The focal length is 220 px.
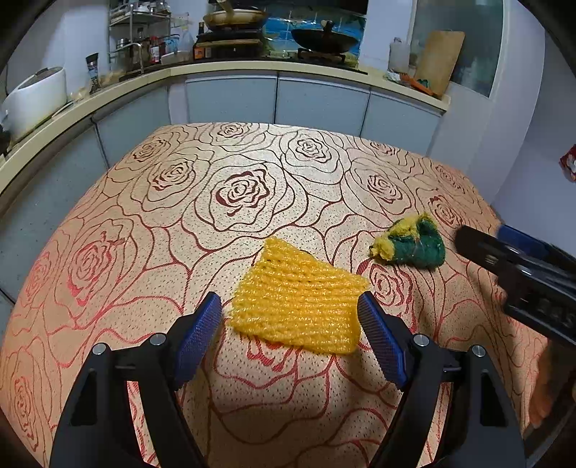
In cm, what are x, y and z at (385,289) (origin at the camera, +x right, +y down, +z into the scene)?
(7.7, 4.0, 16.1)

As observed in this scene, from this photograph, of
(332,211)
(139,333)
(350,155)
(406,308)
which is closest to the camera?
(139,333)

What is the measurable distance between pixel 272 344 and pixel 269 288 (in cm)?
3.7

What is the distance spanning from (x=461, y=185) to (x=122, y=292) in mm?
510

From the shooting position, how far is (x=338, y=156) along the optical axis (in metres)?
0.305

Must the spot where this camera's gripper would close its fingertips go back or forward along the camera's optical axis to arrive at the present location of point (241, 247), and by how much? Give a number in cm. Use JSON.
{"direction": "forward", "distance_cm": 4.7}

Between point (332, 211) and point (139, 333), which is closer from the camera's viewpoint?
point (139, 333)

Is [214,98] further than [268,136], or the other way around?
[214,98]

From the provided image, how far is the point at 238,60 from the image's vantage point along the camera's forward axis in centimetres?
62.0

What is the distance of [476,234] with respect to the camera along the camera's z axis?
3.75 inches

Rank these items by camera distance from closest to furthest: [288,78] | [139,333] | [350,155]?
[139,333], [350,155], [288,78]

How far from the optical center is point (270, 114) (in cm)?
78.0

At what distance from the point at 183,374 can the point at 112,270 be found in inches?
5.53

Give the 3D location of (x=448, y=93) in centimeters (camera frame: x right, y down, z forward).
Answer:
(72.7, -66.4, 63.9)

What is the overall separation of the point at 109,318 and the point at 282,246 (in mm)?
145

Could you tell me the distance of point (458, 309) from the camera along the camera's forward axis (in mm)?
149

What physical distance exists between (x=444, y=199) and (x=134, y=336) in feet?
1.276

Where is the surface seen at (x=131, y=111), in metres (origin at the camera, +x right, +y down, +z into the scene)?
(-0.480, -0.391, 0.469)

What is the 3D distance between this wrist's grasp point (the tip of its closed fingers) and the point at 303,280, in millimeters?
15

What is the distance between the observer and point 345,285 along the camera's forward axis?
0.455 ft

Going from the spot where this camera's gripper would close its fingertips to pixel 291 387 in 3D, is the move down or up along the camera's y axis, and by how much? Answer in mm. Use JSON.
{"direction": "down", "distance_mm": 52}

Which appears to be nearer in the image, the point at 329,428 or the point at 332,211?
the point at 329,428

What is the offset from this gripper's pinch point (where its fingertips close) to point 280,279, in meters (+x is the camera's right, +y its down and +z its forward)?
(-0.004, -0.010, 0.005)

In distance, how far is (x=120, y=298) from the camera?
132 mm

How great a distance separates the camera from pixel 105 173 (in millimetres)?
245

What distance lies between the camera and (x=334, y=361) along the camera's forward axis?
0.401ft

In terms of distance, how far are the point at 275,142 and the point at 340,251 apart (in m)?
0.216
